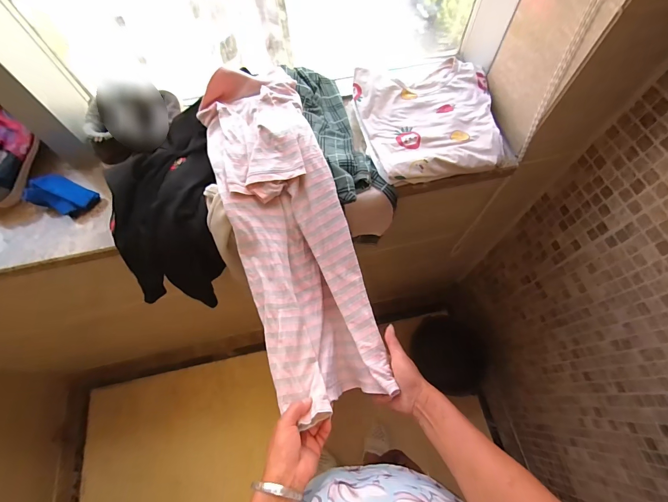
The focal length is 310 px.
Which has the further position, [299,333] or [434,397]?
[299,333]

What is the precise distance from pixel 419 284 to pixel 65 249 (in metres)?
1.41

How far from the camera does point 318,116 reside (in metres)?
0.77

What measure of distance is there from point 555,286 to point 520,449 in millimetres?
847

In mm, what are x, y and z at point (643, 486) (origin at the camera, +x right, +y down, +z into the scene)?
(756, 575, 768)

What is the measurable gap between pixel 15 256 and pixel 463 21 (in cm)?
128.4

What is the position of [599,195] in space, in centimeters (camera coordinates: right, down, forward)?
(61.7, -12.9, 73.2)

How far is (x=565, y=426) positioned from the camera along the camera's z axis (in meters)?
1.00

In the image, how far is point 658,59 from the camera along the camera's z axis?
22.84 inches

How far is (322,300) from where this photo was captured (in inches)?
24.45

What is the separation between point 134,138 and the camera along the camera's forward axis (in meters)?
0.69

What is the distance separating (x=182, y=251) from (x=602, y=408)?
1120 mm

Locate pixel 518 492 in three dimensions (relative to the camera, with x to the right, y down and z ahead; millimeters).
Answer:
(211, 276, 360)

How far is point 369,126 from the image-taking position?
0.72 metres

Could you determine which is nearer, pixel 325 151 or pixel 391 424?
pixel 325 151

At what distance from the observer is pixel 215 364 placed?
1.54m

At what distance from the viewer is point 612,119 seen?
0.68 m

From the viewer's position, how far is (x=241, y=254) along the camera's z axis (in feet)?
1.95

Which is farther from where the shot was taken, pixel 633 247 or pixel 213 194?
pixel 633 247

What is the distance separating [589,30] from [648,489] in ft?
3.35

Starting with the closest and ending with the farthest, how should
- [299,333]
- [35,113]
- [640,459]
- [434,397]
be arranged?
[434,397] < [299,333] < [35,113] < [640,459]

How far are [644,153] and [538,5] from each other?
364mm

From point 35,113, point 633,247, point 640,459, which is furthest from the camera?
point 640,459
